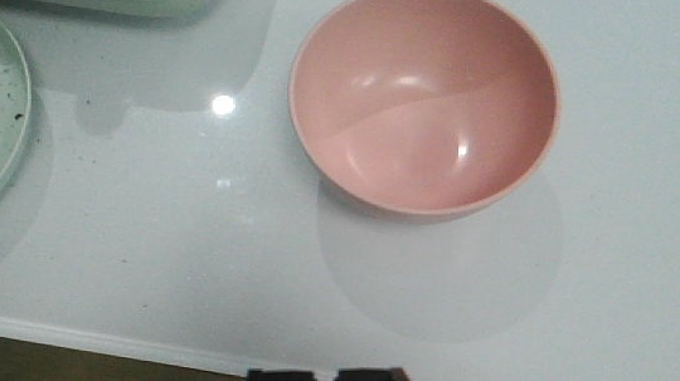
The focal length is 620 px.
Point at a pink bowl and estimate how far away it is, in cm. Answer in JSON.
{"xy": [426, 103], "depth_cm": 36.6}
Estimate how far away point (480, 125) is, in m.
0.352
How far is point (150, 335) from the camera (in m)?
0.330
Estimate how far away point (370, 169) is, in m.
0.352
